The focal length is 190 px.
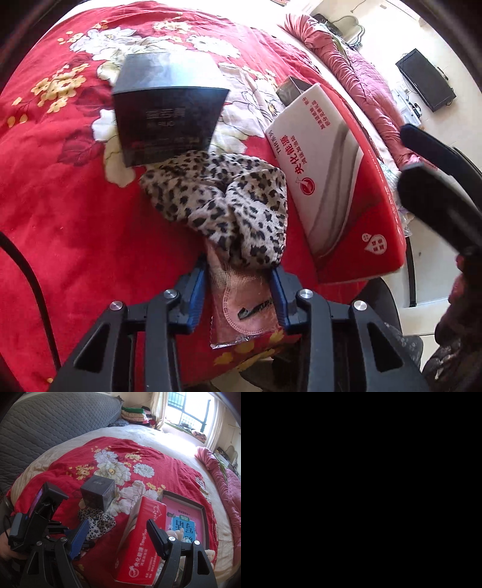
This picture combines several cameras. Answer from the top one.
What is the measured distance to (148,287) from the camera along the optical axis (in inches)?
4.04

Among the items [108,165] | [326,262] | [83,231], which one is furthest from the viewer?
[326,262]

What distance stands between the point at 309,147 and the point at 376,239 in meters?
0.097

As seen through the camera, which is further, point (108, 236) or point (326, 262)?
point (326, 262)

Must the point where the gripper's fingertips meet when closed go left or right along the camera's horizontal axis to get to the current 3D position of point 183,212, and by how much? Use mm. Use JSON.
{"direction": "left", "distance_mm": 32}

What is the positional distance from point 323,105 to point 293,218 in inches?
4.29

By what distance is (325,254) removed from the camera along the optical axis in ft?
0.509

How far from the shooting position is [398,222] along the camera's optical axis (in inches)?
4.68

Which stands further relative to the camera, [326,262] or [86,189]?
[326,262]

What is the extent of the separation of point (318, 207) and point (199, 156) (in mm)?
110

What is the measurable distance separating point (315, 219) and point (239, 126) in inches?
4.66

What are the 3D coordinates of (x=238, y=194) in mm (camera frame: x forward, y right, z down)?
(116, -1, -11)

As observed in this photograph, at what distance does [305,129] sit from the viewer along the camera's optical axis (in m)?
0.148

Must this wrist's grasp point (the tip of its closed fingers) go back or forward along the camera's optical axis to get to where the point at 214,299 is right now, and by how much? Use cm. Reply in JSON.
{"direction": "back", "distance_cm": 3.1}

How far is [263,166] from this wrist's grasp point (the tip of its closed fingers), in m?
0.073

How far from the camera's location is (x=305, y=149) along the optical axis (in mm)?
153

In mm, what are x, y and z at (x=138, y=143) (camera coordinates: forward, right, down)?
(110, -71, -47)

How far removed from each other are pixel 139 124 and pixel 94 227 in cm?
7.5

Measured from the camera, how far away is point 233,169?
5.28 inches

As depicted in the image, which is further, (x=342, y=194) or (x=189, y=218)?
(x=342, y=194)

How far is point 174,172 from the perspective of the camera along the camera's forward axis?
120 millimetres

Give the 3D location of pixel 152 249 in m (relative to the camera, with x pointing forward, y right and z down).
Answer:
(0.114, -0.059, 0.026)

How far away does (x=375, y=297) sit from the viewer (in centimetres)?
22.1

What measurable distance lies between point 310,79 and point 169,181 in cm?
45.5

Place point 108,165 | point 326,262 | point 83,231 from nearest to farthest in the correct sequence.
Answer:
point 83,231, point 108,165, point 326,262

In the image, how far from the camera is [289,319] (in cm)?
6.6

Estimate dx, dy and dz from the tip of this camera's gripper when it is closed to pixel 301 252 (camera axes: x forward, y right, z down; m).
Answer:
(0.033, 0.058, 0.004)
